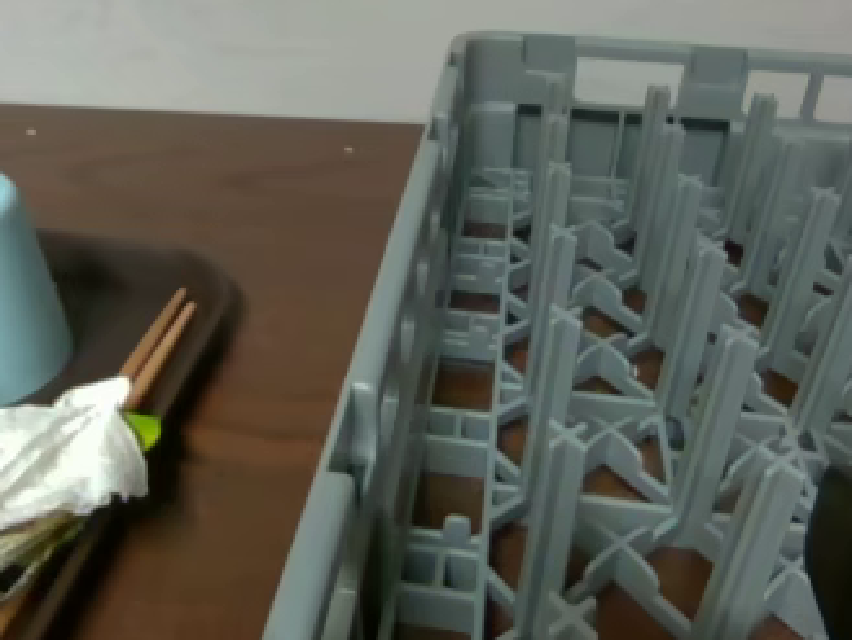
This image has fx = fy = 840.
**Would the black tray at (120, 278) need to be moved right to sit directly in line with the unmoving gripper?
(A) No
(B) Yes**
B

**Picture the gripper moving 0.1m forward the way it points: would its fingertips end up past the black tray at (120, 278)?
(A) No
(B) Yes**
A

